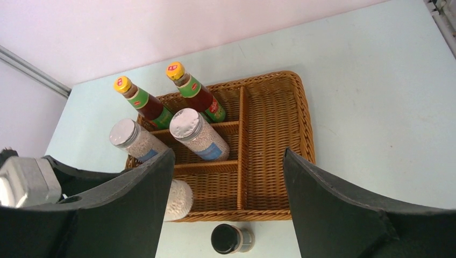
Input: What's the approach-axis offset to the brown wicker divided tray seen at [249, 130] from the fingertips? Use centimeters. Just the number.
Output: 23.7
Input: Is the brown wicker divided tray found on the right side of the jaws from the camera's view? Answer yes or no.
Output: yes
